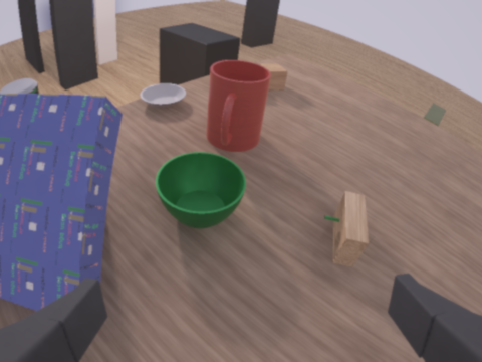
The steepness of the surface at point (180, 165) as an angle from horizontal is 77°.
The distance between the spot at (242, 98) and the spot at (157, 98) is 23 centimetres.
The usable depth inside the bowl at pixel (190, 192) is 4 centimetres.
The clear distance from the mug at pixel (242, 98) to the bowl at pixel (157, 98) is 8 centimetres.
